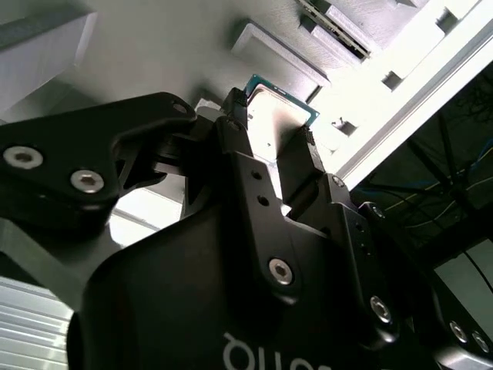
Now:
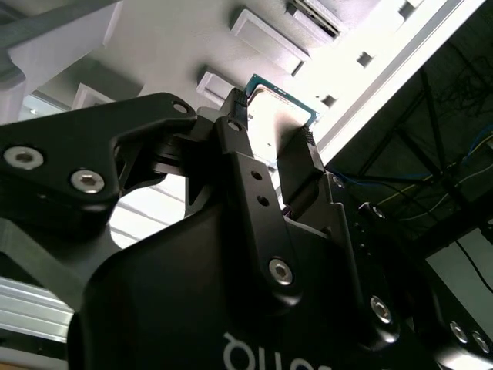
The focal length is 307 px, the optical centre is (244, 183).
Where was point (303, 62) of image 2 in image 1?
[320, 87]
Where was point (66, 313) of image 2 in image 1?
[50, 348]
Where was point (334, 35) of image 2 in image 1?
[363, 57]
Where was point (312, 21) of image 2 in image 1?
[335, 39]
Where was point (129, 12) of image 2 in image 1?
[104, 26]
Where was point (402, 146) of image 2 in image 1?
[408, 153]
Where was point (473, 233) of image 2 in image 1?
[482, 245]
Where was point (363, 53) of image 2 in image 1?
[391, 73]
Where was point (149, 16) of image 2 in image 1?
[129, 31]
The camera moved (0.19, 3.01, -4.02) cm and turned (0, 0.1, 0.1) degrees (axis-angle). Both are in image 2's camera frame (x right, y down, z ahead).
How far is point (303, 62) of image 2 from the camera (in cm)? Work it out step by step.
Match in image 1: (320, 87)
Lens distortion: small
Without the rotation = (320, 87) rotated by (0, -0.1, -0.1) degrees = (319, 87)
Disparity in y = 87 - 62 = 25 px
Pixels from centre = 87 - 183 = -96 px
Depth = (focal length * move down - pixels from centre * move ahead) / disparity = (307 * 3.01 - (-96) * (-4.02)) / 25 = (924.07 - 385.92) / 25 = 538.15 / 25 = 21.5 cm
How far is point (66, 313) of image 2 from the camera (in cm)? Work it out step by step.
Match in image 1: (50, 348)
Lens distortion: small
Without the rotation = (50, 348) rotated by (0, -0.1, -0.1) degrees = (50, 349)
Disparity in y = 349 - 313 = 36 px
Pixels from centre = 349 - 183 = 166 px
Depth = (focal length * move down - pixels from centre * move ahead) / disparity = (307 * 3.01 - 166 * (-4.02)) / 36 = (924.07 - (-667.32)) / 36 = 1591.39 / 36 = 44.2 cm
